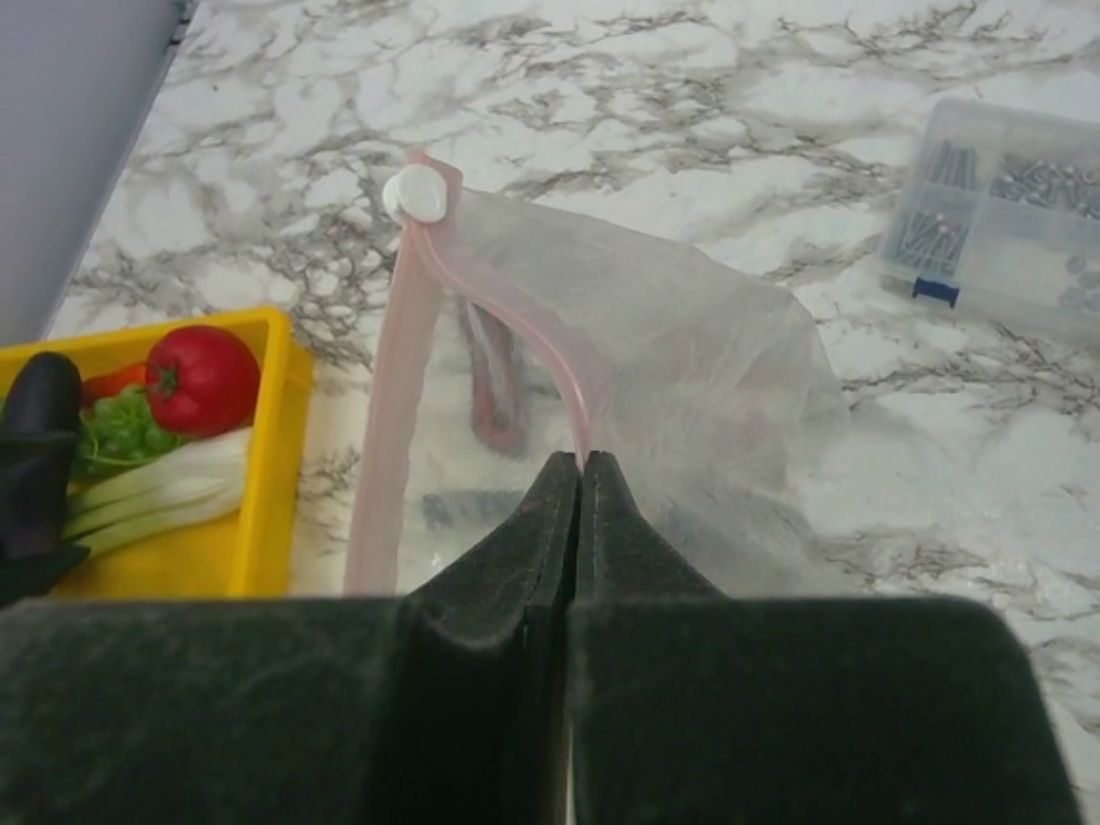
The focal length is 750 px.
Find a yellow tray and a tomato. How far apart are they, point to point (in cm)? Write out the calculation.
Yellow tray: pixel (201, 549), depth ≈ 56.9 cm
Tomato: pixel (201, 375), depth ≈ 52.6 cm
Gap across the image ≈ 13.5 cm
Depth gap = 56.9 − 52.6 = 4.3 cm
Straight-line distance = √(gap across the image² + depth gap²) = √(13.5² + 4.3²) = 14.2 cm
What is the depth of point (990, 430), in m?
0.46
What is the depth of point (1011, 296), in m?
0.45
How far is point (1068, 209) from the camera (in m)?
0.46
